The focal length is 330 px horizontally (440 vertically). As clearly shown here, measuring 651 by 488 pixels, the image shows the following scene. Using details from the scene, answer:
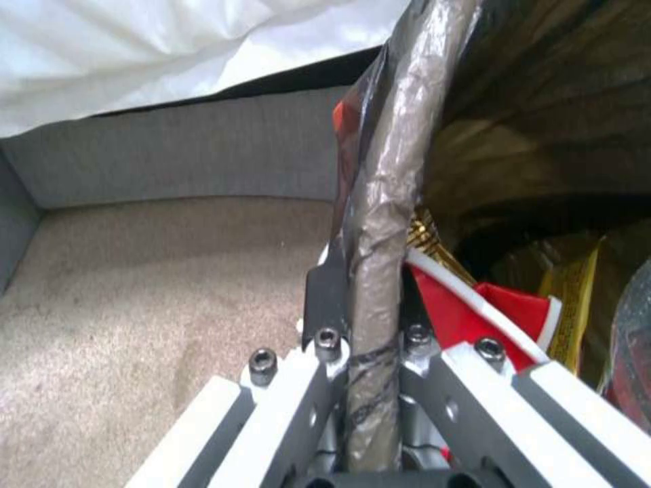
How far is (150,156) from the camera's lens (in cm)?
56.1

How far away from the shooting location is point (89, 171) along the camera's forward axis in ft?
1.85

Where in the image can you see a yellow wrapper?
(576,299)

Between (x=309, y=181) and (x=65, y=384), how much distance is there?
416mm

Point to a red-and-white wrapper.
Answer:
[488, 306]

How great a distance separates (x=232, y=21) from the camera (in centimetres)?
30.4

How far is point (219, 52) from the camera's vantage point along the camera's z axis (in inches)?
12.84

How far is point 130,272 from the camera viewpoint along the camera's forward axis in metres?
0.53

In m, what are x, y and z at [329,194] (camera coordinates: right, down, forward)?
(0.008, -0.069, 0.599)

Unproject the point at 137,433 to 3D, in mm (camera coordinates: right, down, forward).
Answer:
(-226, 171, 393)

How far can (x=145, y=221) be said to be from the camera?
1.918ft

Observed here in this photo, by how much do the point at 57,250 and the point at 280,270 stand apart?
379 mm

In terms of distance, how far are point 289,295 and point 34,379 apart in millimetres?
345

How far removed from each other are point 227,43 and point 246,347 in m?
0.29

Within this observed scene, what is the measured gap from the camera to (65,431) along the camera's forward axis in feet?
1.29

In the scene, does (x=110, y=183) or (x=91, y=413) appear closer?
(x=91, y=413)

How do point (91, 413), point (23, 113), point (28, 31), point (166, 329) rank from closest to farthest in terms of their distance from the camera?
1. point (28, 31)
2. point (23, 113)
3. point (91, 413)
4. point (166, 329)

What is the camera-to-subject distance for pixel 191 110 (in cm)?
51.8
